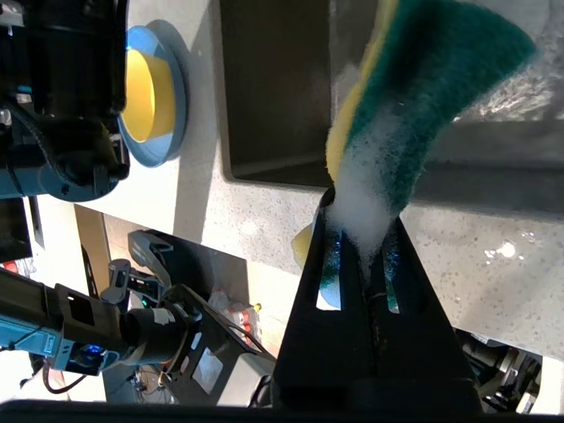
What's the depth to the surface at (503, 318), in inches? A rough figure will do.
11 inches
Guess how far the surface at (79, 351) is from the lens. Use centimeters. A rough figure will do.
51 centimeters
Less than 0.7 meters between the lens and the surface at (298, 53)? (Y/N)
Y
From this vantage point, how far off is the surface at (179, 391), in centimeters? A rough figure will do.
64 centimeters
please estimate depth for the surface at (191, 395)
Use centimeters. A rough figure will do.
62 centimeters
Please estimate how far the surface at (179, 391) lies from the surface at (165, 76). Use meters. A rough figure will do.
0.49 meters
